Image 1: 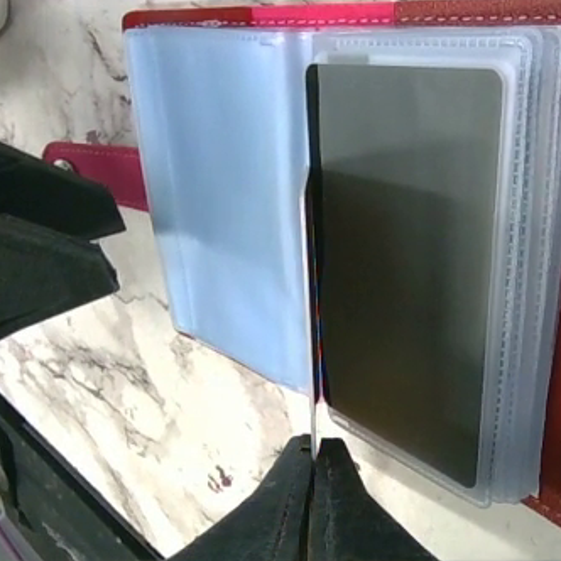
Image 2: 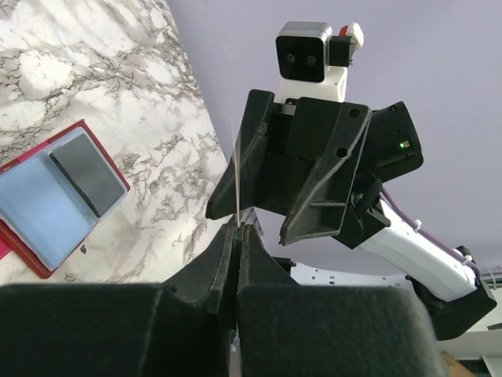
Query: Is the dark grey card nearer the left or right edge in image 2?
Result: Left.
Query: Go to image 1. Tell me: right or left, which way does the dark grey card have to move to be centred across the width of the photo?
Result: Left.
